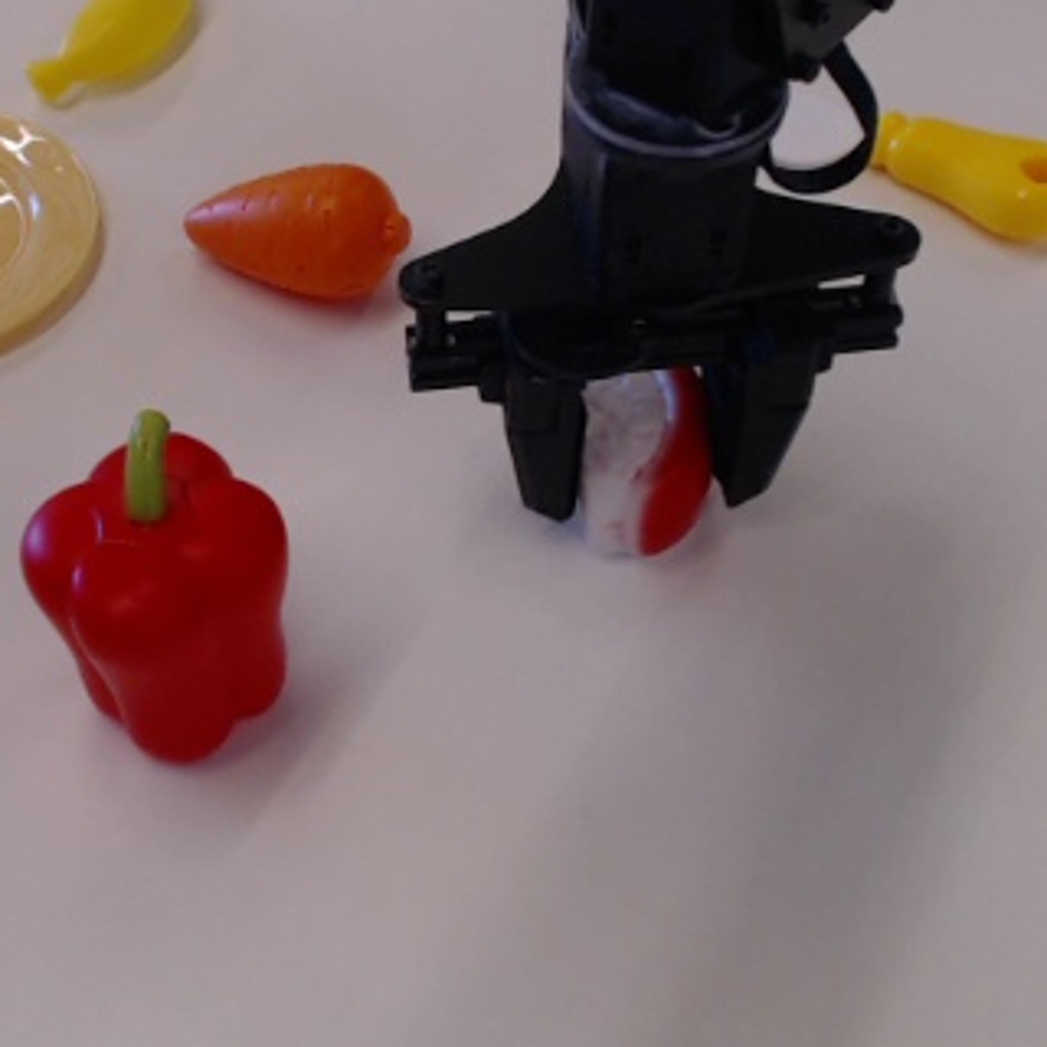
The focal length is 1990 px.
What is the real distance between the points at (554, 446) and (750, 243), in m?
0.057
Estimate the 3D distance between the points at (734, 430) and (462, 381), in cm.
6.3
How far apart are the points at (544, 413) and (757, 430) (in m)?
0.047
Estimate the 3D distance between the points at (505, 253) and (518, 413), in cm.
3.3
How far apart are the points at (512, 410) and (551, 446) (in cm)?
1.4
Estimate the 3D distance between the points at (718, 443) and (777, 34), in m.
0.131
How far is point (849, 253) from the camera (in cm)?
39.2
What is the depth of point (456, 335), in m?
0.408
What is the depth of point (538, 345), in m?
0.399
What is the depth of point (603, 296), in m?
0.385
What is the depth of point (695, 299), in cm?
38.6
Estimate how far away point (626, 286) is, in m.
0.382
